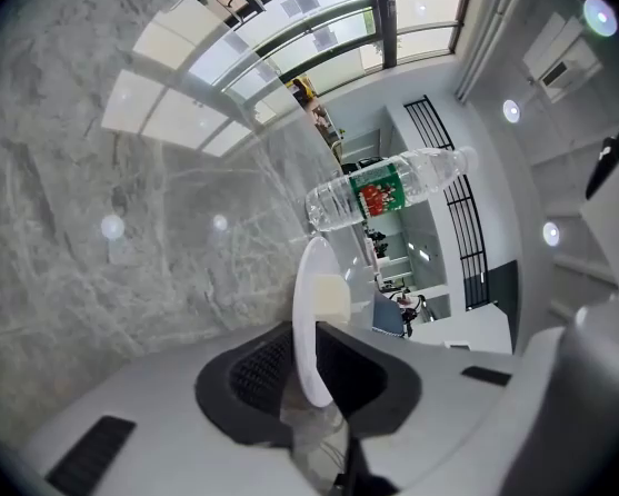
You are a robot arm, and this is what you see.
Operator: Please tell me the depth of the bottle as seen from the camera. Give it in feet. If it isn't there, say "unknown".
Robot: 0.6
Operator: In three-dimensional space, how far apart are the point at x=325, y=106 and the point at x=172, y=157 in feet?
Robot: 14.9
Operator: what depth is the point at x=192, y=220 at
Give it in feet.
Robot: 0.3
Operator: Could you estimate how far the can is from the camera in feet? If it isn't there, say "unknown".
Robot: unknown
